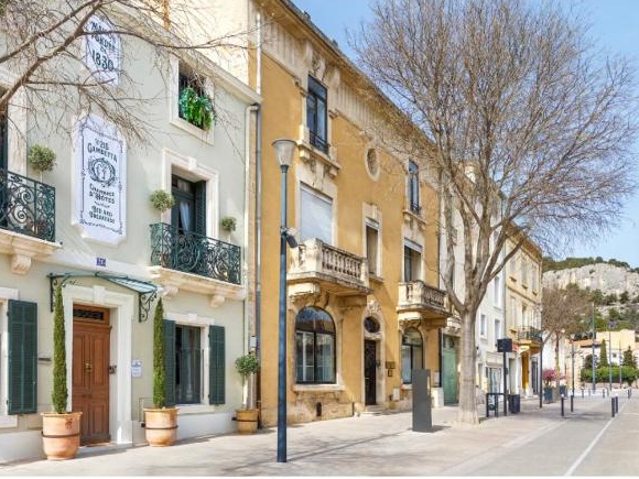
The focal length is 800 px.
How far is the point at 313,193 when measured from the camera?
22386mm

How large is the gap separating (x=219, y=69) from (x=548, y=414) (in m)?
17.0

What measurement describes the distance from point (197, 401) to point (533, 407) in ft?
64.2

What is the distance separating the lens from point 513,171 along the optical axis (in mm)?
20734

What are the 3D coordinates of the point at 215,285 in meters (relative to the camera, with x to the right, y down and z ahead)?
(-2.23, 0.99, 17.03)

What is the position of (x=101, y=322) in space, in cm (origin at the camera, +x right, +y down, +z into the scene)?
(-400, 152, 1462)

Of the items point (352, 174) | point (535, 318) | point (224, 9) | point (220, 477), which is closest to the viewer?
point (220, 477)

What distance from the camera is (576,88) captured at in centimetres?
2014

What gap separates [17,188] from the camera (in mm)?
11986

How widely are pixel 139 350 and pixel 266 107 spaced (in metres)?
7.63

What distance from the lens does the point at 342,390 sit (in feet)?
76.0

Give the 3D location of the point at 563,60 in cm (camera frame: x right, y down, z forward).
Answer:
(609, -448, 1990)

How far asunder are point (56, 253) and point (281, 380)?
14.0 ft

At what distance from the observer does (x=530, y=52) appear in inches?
783

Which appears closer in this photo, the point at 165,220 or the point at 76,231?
the point at 76,231

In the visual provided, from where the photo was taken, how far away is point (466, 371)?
21.2 m

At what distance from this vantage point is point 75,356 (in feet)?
45.6

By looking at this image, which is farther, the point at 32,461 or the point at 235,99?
the point at 235,99

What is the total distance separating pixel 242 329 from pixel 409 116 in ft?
24.6

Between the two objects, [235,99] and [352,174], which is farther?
[352,174]

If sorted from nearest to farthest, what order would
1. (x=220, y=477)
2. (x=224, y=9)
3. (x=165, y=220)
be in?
1. (x=220, y=477)
2. (x=165, y=220)
3. (x=224, y=9)

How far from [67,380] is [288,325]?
8307 millimetres

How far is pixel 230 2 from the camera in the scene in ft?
64.8
